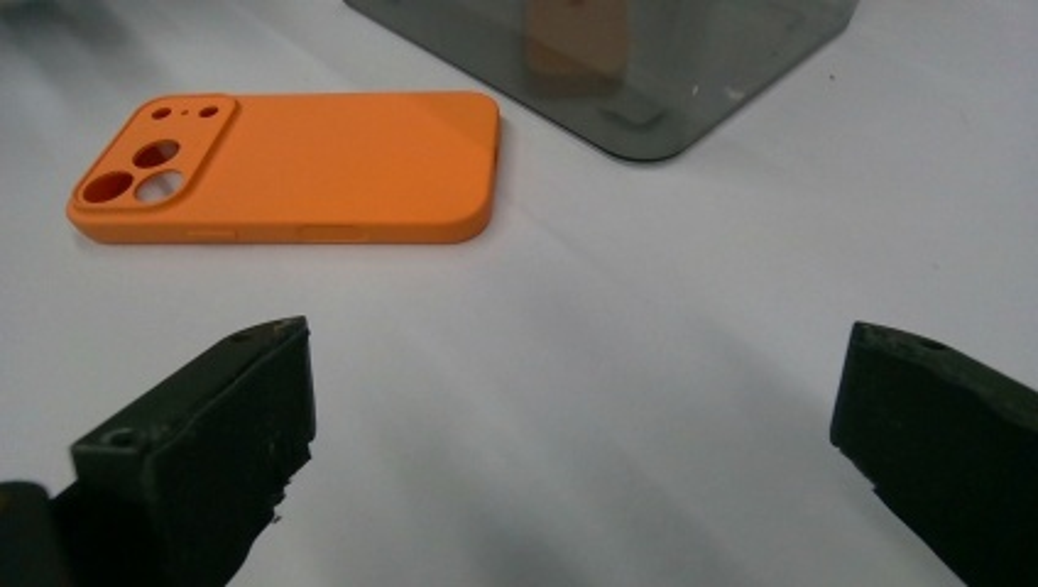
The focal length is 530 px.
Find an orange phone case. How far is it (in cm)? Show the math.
Pixel: (314, 167)
Edges: (91, 167), (495, 167)
Size in the image = 495 - 91 = 404 px
Actual size ≈ 15.1 cm
Distance = focal length * actual size / size in the image = 530 * 15.1 / 404 = 19.8 cm
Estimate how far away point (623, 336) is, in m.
0.158
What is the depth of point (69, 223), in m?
0.201
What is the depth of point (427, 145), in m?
0.198
